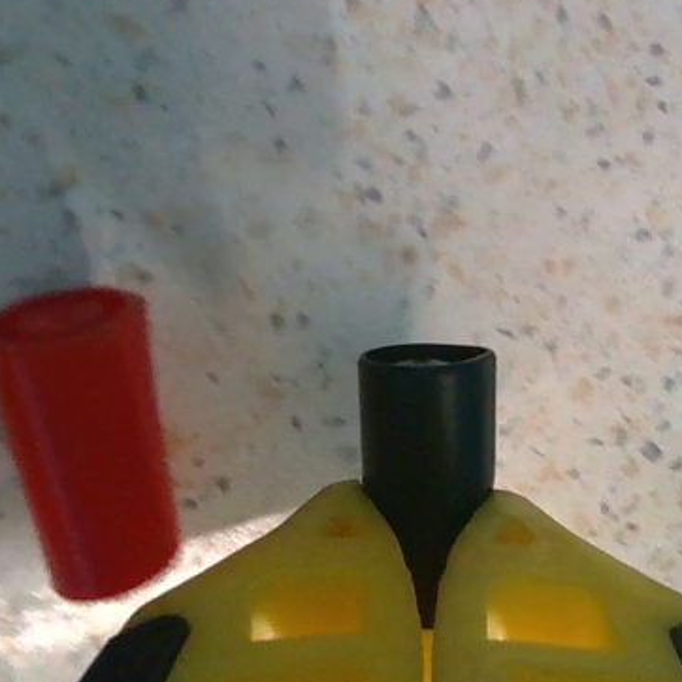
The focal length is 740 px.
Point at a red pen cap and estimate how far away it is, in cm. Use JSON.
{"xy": [66, 362], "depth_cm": 7.0}
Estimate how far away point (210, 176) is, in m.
0.084
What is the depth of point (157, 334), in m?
0.086
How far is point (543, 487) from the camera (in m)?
0.119
